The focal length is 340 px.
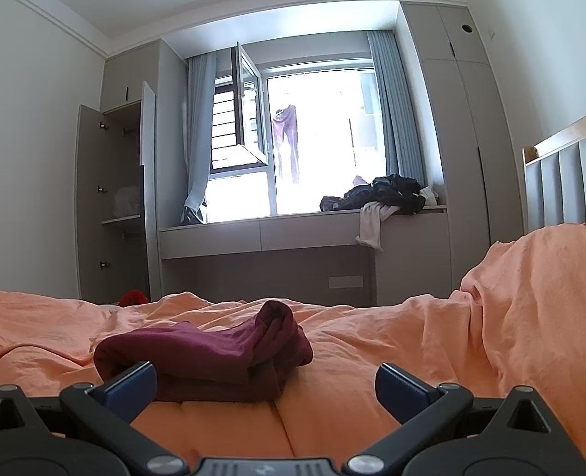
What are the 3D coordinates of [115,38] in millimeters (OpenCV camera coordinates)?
(-1481, -1825, 2347)

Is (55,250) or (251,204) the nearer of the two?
(55,250)

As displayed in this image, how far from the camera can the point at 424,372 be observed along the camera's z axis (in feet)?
1.318

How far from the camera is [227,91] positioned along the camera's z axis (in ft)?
9.656

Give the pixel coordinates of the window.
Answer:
(309, 143)

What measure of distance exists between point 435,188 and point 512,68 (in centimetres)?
103.0

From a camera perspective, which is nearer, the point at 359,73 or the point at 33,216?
the point at 33,216

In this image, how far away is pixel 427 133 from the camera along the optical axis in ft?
7.149

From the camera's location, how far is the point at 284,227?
6.881ft

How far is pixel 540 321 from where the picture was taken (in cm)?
40.8

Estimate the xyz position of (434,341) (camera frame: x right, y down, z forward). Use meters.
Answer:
(0.208, 0.144, 0.452)

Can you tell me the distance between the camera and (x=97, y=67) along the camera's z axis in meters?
2.280

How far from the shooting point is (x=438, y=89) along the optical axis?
1.985 metres

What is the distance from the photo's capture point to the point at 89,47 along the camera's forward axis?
2142 millimetres

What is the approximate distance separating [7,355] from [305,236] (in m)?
1.797

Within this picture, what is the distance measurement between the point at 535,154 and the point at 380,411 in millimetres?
1677

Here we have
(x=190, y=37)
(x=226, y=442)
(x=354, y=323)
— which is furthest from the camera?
(x=190, y=37)

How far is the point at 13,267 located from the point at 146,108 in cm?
136.3
